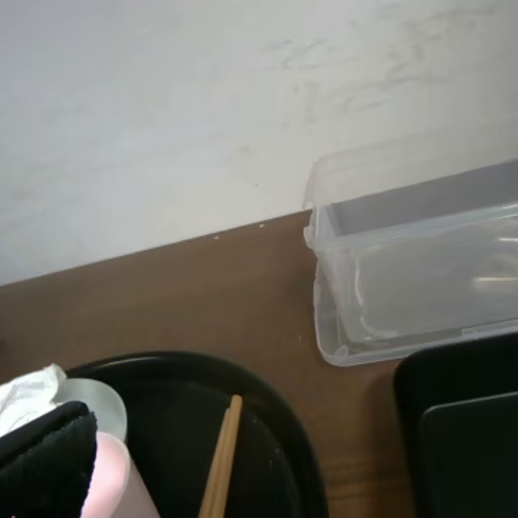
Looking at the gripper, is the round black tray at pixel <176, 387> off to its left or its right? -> Left.
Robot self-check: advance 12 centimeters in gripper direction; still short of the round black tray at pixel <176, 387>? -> Yes.
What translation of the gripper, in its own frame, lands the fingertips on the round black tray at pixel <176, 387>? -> 11.2 centimeters left; 18.0 centimeters down; 22.5 centimeters forward.
